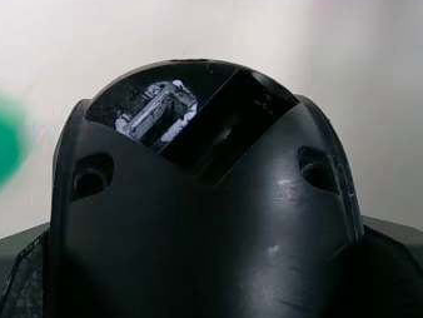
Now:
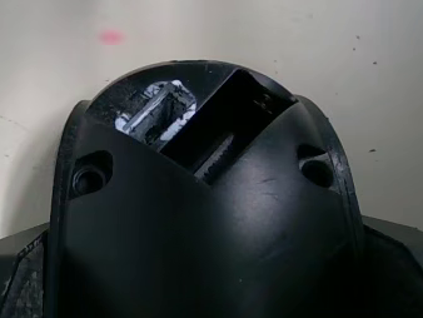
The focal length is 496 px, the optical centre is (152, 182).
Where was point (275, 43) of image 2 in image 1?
[386, 39]
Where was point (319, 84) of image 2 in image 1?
[402, 62]
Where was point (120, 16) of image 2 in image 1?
[311, 1]
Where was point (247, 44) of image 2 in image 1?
[371, 34]
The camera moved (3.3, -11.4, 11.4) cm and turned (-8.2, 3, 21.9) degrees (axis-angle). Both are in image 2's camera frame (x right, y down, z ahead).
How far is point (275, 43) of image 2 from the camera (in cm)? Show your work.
In image 1: (386, 39)
Lens distortion: small
Without the rotation = (386, 39) rotated by (8.2, -3, -21.9) degrees = (283, -114)
Shift in y = -114 - 43 = -157 px
Pixels from centre = -114 - 182 = -296 px
Depth = (focal length * move down - pixels from centre * move ahead) / shift = (496 * (-11.4) - (-296) * 11.4) / (-157) = (-5654.4 - (-3374.4)) / (-157) = -2280 / (-157) = 14.5 cm
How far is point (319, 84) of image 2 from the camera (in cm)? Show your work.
In image 1: (402, 62)
Lens distortion: small
Without the rotation = (402, 62) rotated by (8.2, -3, -21.9) degrees = (306, -96)
Shift in y = -96 - 84 = -180 px
Pixels from centre = -96 - 182 = -278 px
Depth = (focal length * move down - pixels from centre * move ahead) / shift = (496 * (-11.4) - (-278) * 11.4) / (-180) = (-5654.4 - (-3169.2)) / (-180) = -2485.2 / (-180) = 13.8 cm
